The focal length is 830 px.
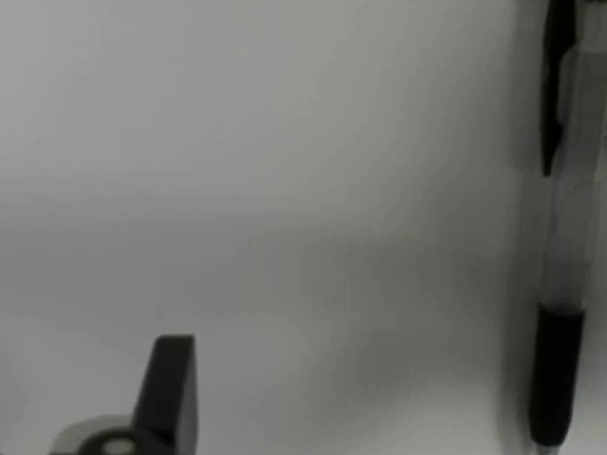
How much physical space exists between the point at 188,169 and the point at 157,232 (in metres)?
0.02

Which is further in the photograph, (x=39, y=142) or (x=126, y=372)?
(x=126, y=372)

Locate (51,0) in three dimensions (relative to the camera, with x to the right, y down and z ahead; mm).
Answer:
(-54, -49, 179)

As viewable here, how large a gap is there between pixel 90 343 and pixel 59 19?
0.08 meters

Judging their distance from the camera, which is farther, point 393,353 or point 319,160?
point 393,353

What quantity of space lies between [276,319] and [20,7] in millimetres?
94

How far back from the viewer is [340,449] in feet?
0.74

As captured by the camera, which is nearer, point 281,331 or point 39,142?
point 39,142

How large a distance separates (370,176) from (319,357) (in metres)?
0.05

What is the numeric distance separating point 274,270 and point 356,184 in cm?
3.0

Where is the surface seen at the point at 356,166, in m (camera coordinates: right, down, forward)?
(0.012, -0.014, 0.194)

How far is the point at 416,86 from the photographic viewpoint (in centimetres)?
18.7

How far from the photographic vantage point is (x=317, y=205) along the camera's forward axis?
198 millimetres

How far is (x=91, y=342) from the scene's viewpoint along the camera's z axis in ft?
0.70

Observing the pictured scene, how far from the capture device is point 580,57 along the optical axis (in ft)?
0.58

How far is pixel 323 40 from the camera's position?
18.3cm

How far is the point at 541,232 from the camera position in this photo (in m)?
0.20

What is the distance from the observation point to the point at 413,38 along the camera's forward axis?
7.20 inches

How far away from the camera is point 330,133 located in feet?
0.63

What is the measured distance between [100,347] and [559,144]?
0.12 metres

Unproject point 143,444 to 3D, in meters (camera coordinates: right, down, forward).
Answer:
(-0.023, 0.030, 0.115)
